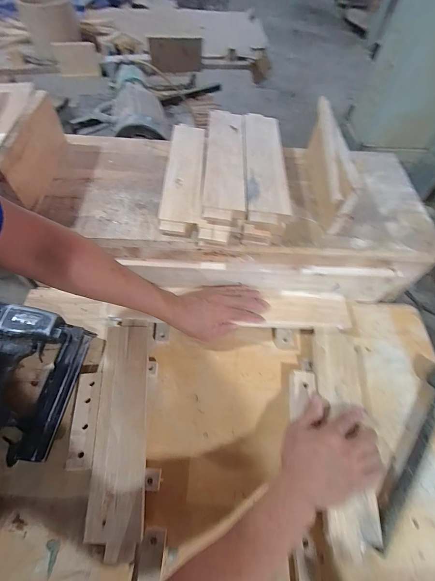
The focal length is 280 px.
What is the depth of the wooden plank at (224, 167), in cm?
53.3
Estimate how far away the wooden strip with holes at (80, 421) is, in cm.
43.8
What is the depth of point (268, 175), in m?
0.513
